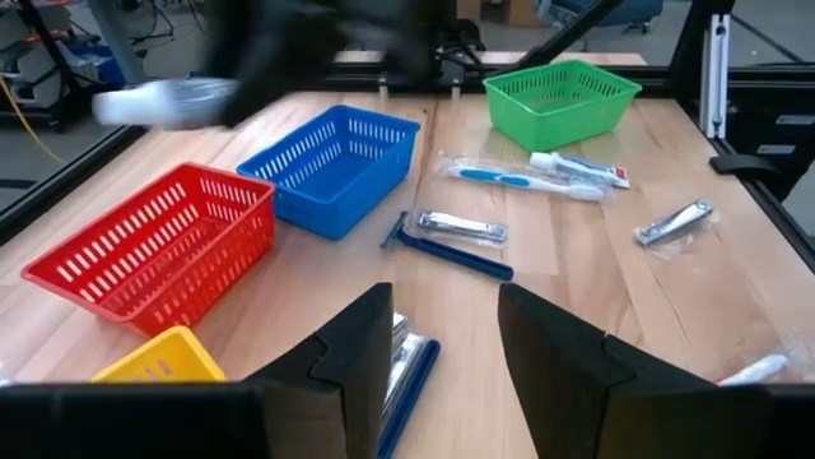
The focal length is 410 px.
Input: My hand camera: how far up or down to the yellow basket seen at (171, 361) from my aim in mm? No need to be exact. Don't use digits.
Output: down ninety-seven millimetres
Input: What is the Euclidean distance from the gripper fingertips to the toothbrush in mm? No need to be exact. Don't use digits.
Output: three hundred thirty-eight millimetres
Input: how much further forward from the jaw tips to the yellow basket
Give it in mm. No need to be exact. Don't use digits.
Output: one hundred two millimetres
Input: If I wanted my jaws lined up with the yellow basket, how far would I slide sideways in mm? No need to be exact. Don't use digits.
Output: left one hundred fifty-one millimetres
